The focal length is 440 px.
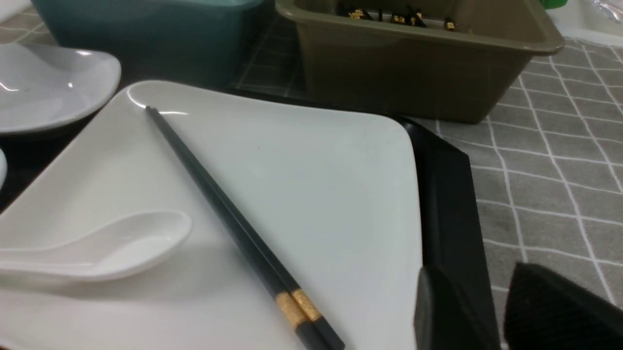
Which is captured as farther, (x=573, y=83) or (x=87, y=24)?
(x=573, y=83)

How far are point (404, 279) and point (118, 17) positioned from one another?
0.308 meters

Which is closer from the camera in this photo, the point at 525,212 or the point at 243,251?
the point at 243,251

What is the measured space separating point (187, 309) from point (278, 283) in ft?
0.161

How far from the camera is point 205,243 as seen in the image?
266 millimetres

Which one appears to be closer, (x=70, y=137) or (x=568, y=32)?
(x=70, y=137)

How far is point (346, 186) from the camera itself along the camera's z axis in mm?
312

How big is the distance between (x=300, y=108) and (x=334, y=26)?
68mm

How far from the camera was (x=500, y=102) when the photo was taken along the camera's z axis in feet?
1.397

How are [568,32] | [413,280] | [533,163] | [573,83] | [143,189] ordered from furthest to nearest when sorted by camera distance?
[568,32] > [573,83] > [533,163] > [143,189] > [413,280]

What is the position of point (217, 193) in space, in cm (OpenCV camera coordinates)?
(-6.9, 0.7, 29.8)

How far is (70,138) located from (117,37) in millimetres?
120

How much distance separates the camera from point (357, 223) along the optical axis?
285 mm

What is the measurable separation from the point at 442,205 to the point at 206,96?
0.206 metres

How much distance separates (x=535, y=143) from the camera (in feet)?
1.232

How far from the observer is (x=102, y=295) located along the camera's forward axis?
0.769 feet

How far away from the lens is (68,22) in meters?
0.380

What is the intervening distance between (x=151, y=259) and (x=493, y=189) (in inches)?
9.40

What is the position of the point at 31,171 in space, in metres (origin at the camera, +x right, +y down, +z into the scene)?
(-0.195, -0.008, 0.301)

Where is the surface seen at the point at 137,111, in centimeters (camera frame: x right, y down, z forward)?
(-14.3, -5.7, 34.9)

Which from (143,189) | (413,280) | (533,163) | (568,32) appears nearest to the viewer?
(413,280)

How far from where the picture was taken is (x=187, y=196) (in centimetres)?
29.5

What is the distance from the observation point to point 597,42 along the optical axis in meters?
0.566
